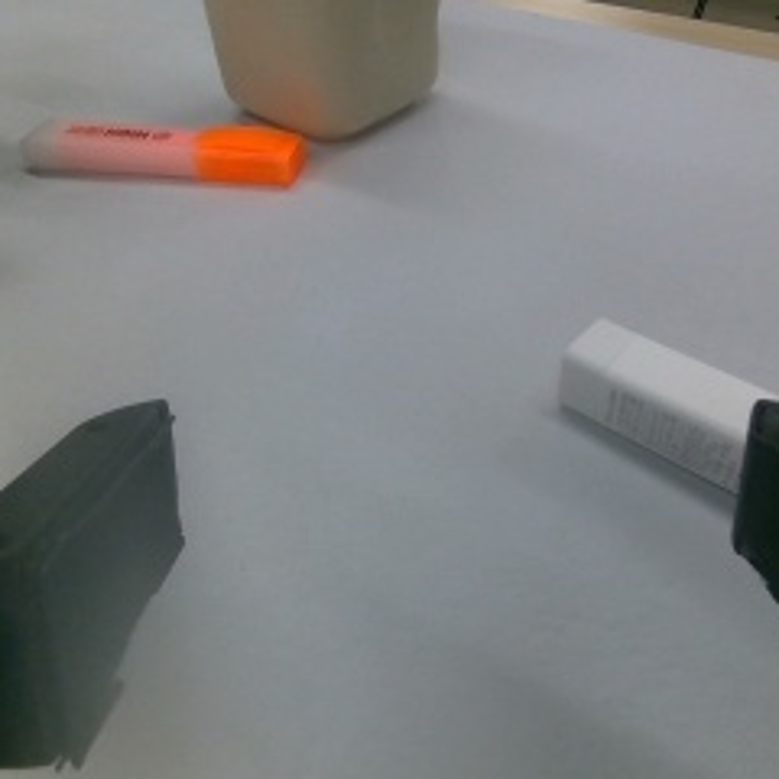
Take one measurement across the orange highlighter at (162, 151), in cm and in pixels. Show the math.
Real size ≈ 12.1 cm
Edges: (20, 146), (303, 157)
Size in the image = √((303 − 20)² + (157 − 146)²) = 283 px
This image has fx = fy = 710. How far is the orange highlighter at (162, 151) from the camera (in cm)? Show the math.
Distance = focal length × real size ÷ size in the image = 710 × 12.1 ÷ 283 = 30.4 cm
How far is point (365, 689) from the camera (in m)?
0.141
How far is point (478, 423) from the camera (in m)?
0.189
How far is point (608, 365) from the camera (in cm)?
17.4
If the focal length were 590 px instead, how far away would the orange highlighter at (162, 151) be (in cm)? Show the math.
Distance = focal length × real size ÷ size in the image = 590 × 12.1 ÷ 283 = 25.2 cm
